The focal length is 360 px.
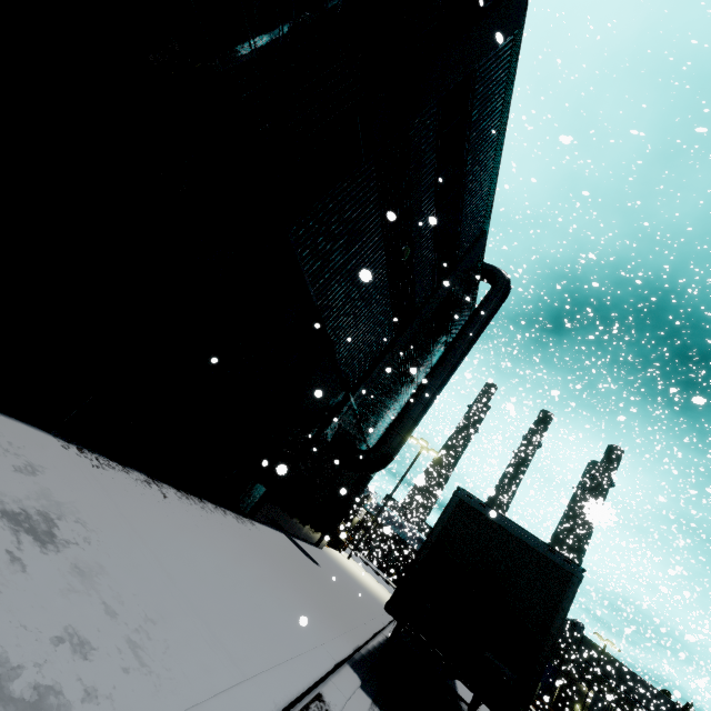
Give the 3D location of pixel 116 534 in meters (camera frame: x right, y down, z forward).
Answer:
(-2.61, 1.96, 3.88)

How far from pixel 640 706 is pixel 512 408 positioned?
58.9 metres

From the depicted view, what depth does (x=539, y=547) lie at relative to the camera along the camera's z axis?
22.9 ft

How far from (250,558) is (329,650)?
2.26 m

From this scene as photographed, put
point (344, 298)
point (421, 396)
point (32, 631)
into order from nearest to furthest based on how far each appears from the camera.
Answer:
point (32, 631), point (344, 298), point (421, 396)

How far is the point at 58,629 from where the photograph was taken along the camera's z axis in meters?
2.29

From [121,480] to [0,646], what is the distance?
393cm

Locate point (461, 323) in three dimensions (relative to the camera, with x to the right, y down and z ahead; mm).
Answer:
(6132, -1830, 20547)

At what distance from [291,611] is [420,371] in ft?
44.5

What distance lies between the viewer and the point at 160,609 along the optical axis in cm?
329

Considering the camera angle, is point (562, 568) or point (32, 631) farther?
point (562, 568)

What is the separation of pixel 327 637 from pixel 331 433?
6.65m

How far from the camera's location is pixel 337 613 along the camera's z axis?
8461 mm

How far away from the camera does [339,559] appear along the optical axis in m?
20.4

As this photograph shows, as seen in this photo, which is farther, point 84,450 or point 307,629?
point 307,629

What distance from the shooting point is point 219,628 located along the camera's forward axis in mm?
3799

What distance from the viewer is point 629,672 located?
138ft

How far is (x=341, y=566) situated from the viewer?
1820cm

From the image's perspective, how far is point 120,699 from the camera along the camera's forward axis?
2.20 metres

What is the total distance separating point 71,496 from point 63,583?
1.54 metres

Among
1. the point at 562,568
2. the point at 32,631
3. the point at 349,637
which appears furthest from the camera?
the point at 349,637

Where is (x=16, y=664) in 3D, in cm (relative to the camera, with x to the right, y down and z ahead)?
(-182, 166, 191)
